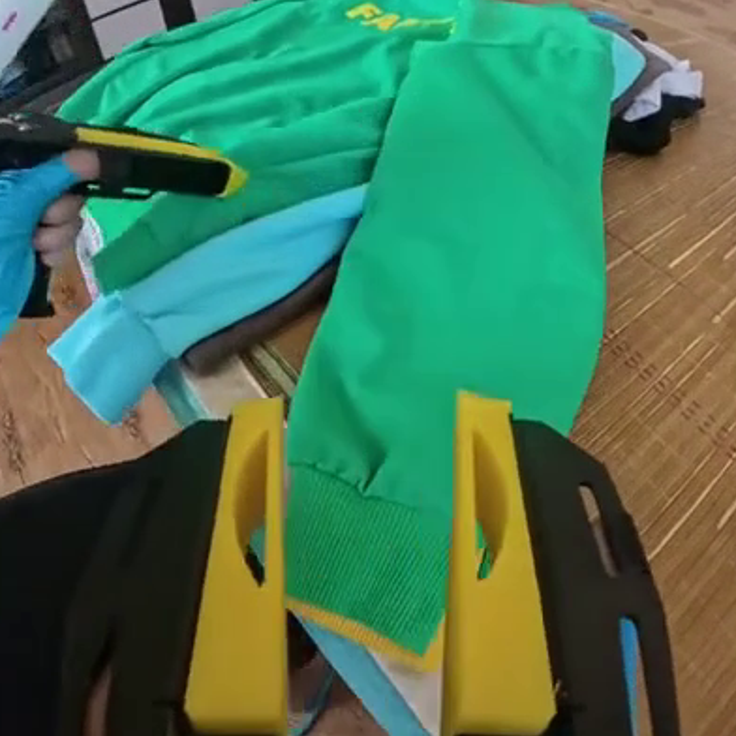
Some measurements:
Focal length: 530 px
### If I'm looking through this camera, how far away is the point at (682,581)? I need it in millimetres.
270 millimetres

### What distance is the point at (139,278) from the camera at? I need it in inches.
15.6 inches

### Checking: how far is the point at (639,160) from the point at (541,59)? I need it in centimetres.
16.7 centimetres

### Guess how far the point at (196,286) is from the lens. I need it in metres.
0.395 metres

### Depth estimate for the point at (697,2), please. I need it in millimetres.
1159 millimetres

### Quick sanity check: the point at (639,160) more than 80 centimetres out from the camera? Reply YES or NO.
NO

